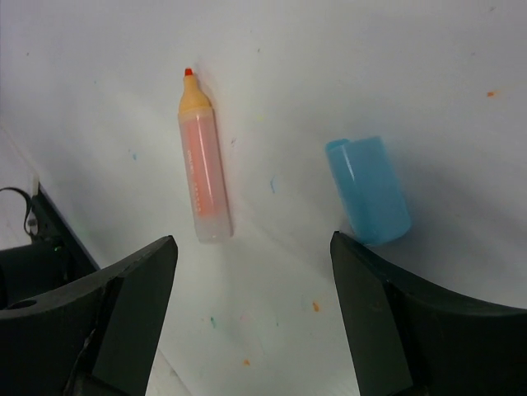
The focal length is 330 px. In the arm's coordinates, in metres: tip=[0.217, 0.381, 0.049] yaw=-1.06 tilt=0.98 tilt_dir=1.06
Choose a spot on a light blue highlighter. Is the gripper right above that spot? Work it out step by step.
Light blue highlighter: pixel (363, 172)
Going straight down, the gripper lands at: (285, 234)
Offset right in the picture ≈ 0.046 m
Offset up in the picture ≈ 0.031 m
Picture right, in the arm's axes = (cos(yaw), sin(yaw)) = (cos(-1.06), sin(-1.06)) = (0.489, -0.872)
Picture up, in the arm's axes = (-sin(yaw), cos(yaw)) = (0.872, 0.489)
Move = offset right * picture right + offset up * picture up = 0.046 * (0.489, -0.872) + 0.031 * (0.872, 0.489) = (0.050, -0.025) m
New position = tip + move = (0.217, 0.381) + (0.050, -0.025) = (0.267, 0.356) m
Length of the move = sqrt(0.050^2 + (-0.025)^2) = 0.056 m
Lined up (within 0.02 m)? 0.056 >= 0.02, so no
